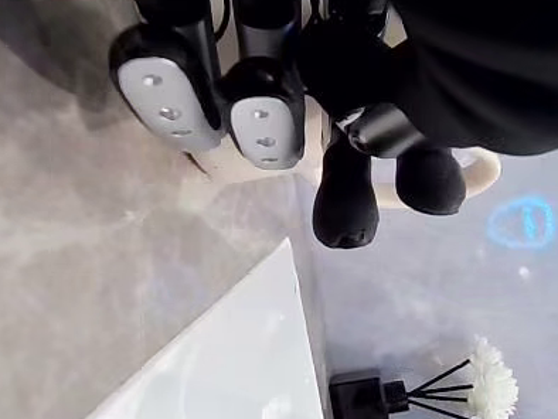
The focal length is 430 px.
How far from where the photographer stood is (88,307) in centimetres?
8.4

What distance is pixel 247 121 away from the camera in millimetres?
101

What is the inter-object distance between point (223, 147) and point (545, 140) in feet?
0.350

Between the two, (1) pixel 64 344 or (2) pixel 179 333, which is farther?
(2) pixel 179 333

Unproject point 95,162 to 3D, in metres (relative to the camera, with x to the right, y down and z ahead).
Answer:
(-0.036, -0.009, 0.090)

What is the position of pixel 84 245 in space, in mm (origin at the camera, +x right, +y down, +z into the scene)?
(-35, 6, 85)

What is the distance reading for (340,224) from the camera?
117 millimetres

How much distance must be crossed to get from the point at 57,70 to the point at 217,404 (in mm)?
222

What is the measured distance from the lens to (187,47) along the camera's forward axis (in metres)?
0.095

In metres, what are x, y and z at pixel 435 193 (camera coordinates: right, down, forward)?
(0.040, -0.004, 0.106)

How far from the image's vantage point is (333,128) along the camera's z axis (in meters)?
0.124

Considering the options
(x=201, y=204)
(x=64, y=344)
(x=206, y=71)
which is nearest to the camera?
(x=64, y=344)

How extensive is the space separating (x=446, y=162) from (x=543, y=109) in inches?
1.87

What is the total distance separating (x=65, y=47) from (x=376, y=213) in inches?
3.21

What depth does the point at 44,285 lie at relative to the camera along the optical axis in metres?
0.074

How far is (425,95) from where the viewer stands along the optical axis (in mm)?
69

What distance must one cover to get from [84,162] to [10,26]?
1.00 inches

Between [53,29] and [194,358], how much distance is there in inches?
8.24

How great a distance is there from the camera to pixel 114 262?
93mm

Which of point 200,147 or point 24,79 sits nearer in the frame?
point 24,79

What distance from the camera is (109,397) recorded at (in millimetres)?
88

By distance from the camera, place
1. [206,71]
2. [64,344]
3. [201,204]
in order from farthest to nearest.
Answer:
1. [201,204]
2. [206,71]
3. [64,344]

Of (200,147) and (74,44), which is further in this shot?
(200,147)
